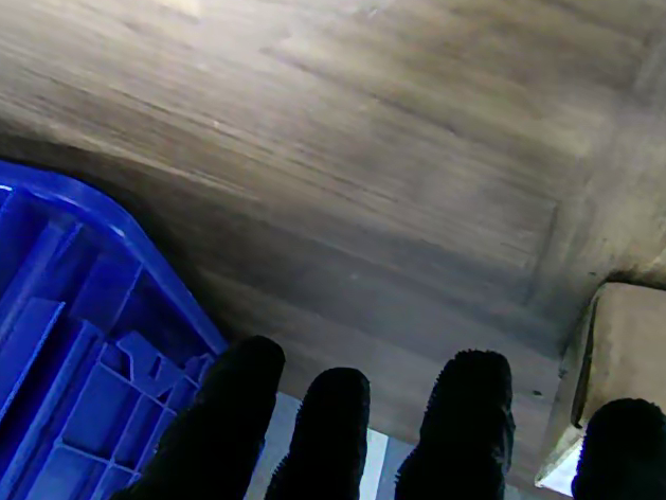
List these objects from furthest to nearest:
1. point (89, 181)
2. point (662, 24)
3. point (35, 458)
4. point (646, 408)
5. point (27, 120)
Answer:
1. point (89, 181)
2. point (27, 120)
3. point (35, 458)
4. point (646, 408)
5. point (662, 24)

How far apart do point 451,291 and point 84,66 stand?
14.0cm

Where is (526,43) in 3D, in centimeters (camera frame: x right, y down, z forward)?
(3.5, -3.8, 11.0)

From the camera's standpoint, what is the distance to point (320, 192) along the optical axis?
0.583 ft

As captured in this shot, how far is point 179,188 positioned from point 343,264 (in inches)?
2.63

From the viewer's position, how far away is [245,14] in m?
0.12

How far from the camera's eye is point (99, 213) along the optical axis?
0.650ft

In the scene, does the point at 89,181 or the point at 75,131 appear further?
the point at 89,181

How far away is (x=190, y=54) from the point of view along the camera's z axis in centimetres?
14.0

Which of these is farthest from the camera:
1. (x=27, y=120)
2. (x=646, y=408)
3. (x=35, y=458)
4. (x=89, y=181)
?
(x=89, y=181)

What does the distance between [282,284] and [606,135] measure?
0.16 metres

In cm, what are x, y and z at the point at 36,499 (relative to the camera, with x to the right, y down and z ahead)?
(-9.7, 8.1, 17.8)

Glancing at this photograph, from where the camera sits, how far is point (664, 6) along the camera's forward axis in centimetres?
9.6

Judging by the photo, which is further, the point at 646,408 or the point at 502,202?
the point at 502,202

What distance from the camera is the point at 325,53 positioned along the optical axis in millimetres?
126

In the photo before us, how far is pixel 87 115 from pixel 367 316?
5.59 inches

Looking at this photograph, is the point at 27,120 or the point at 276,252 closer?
the point at 27,120

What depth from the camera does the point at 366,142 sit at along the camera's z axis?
0.490 feet

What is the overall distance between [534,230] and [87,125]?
0.14 m

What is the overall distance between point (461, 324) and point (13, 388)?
0.529 ft

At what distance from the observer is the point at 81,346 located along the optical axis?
184mm

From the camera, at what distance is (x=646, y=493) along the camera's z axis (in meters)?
0.11

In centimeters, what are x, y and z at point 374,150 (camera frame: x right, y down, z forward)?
(1.0, -2.6, 15.2)
